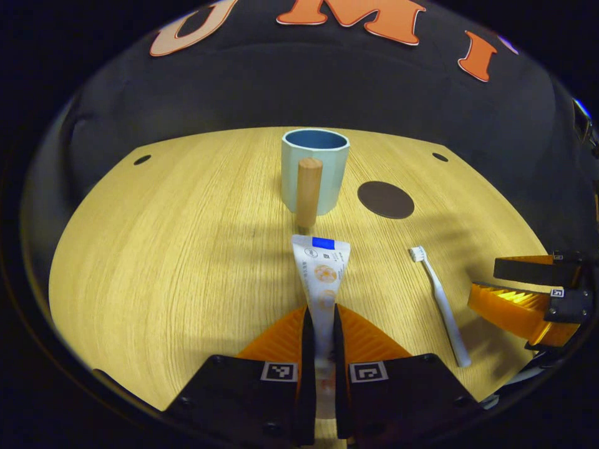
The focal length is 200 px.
Operator: Where along the depth axis is the toothpaste near (321, 274), counting from the camera? Give it in meters.
Robot: 0.139 m.
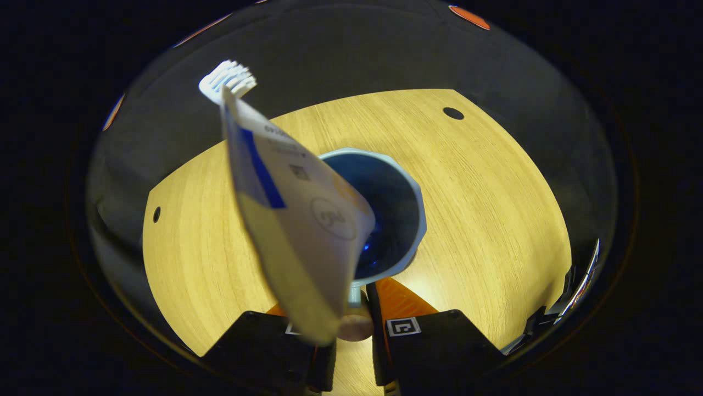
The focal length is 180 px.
Operator: Where along the depth axis is the spot at pixel (448, 81), counting from the camera? Give it in meters.
Robot: 0.278 m.
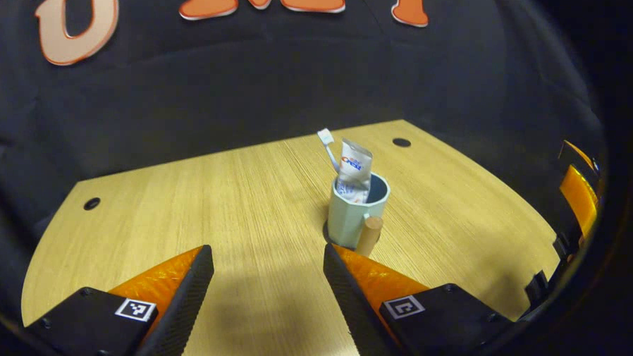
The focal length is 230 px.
Operator: Where along the depth axis is the spot at pixel (351, 63), counting from the camera? Give it in meters.
Robot: 0.498 m.
